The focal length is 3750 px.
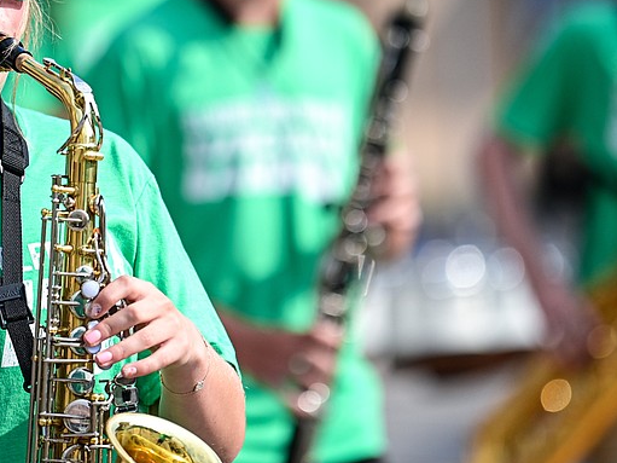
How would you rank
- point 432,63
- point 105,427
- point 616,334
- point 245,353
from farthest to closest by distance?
point 432,63 → point 616,334 → point 245,353 → point 105,427

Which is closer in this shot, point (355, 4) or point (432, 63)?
point (355, 4)

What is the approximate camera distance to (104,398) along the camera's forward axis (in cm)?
497

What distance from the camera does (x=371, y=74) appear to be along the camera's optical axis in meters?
9.20

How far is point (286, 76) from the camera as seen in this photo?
8.77m

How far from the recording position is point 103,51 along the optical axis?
882 cm

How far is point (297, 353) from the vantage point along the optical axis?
27.3 ft

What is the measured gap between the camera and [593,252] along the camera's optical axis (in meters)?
11.2

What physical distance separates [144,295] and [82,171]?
1.20ft

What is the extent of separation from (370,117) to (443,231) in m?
34.7

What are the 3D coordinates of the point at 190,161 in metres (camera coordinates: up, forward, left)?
(0.16, 8.54, 0.27)

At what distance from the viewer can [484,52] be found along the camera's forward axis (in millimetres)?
48532

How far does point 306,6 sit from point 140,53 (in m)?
0.66

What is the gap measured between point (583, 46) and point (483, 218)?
27272 mm

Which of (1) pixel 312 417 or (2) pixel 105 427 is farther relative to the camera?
(1) pixel 312 417

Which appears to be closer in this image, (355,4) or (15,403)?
(15,403)

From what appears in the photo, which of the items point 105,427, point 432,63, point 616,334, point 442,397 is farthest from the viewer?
point 432,63

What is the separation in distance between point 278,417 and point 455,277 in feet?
11.5

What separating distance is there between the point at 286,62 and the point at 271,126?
24cm

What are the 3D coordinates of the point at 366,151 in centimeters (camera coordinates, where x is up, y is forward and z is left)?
(18, 867, -13)

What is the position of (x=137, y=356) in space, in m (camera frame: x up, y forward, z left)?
(-0.18, 5.47, 0.25)

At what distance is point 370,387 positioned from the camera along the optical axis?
8.90 metres

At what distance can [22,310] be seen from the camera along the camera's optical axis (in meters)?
5.06
